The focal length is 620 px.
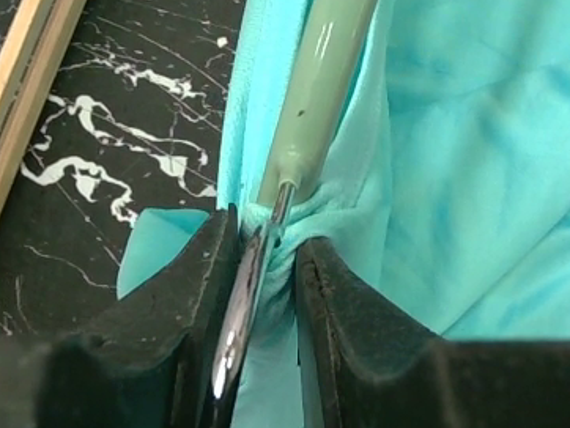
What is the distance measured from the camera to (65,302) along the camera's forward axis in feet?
1.270

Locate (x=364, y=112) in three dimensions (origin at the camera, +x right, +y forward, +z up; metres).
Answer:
(0.019, 0.148, 0.025)

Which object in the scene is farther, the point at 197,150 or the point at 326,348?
the point at 197,150

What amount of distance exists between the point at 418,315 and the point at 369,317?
0.226m

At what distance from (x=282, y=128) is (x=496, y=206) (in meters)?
0.190

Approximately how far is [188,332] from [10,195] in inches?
14.36

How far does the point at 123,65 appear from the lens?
38.4 cm

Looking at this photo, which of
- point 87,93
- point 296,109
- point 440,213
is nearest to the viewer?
point 296,109

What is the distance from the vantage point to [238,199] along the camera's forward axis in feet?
0.470

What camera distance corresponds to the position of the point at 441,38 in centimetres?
31.0

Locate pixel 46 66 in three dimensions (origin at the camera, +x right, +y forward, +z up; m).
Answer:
(-0.152, 0.384, 0.094)

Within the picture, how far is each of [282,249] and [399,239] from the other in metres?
0.187

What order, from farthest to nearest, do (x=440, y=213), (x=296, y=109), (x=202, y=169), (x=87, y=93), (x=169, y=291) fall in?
(x=87, y=93)
(x=202, y=169)
(x=440, y=213)
(x=296, y=109)
(x=169, y=291)

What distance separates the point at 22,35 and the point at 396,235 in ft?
0.809

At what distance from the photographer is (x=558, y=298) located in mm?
299

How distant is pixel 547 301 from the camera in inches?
11.83

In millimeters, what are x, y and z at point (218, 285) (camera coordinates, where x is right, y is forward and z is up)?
(-11, 105, -12)

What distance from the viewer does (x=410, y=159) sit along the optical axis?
1.007ft

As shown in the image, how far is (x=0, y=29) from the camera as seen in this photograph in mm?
416

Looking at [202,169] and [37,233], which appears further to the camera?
[37,233]

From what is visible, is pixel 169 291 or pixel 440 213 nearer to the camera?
pixel 169 291

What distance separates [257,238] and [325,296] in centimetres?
3.5

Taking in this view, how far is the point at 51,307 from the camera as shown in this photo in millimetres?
390
